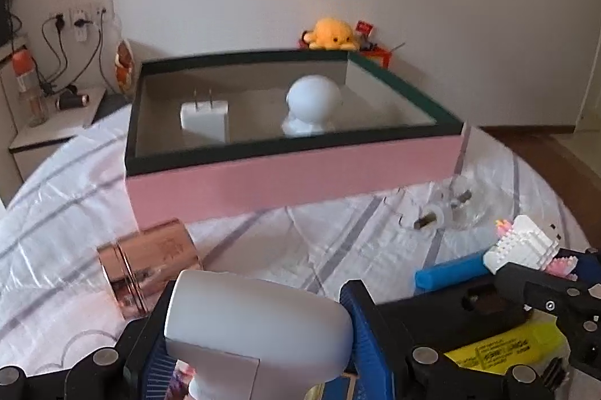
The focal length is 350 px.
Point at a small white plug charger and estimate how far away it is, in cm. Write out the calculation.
Position in the image: (203, 117)
Edges: (181, 125), (228, 119)
Span in pixels = sqrt((228 - 181)^2 + (125 - 119)^2) = 47 px
Physical span: about 3.9 cm
Distance from the camera = focal length * physical span / span in pixels = 350 * 3.9 / 47 = 29.0 cm
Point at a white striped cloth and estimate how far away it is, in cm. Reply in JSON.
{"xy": [54, 222], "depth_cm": 24.2}
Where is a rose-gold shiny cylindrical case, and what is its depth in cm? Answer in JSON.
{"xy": [145, 268], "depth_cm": 17.2}
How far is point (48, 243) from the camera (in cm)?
22.5
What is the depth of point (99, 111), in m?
1.132
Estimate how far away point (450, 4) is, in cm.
134.8
